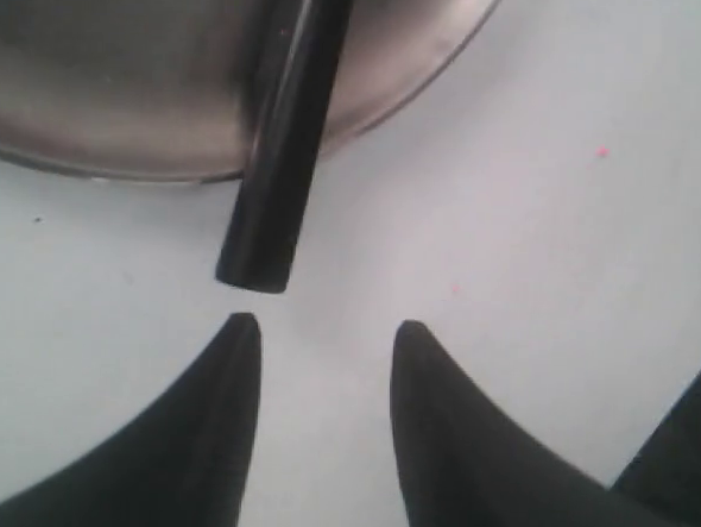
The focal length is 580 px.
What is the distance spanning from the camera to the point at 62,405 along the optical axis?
7.89 inches

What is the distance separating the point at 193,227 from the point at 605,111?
0.212m

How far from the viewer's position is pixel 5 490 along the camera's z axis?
0.652 feet

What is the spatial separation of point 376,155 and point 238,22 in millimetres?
75

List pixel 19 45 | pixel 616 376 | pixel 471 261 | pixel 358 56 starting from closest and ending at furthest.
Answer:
pixel 19 45 < pixel 358 56 < pixel 471 261 < pixel 616 376

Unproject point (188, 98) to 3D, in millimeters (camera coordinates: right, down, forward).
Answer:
(-52, -53, 186)

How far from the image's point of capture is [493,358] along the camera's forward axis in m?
0.307

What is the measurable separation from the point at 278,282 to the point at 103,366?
0.078 metres

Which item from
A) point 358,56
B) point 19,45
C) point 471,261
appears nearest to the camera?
point 19,45

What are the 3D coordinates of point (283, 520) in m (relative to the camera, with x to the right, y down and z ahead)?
(-0.030, 0.112, 0.264)

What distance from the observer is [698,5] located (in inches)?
11.96

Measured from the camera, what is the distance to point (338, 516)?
28.0cm

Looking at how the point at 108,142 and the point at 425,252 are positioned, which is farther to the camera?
the point at 425,252

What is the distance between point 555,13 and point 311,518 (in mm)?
250

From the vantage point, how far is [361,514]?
0.943ft

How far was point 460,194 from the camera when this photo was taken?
263mm

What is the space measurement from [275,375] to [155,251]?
0.073m

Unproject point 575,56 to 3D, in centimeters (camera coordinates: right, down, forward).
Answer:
(10.5, -9.6, 27.3)

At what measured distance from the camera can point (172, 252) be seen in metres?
0.205

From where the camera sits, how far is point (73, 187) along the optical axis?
183mm

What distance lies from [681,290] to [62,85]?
36.3 centimetres

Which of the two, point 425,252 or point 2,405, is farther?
point 425,252

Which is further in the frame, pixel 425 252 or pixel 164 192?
pixel 425 252
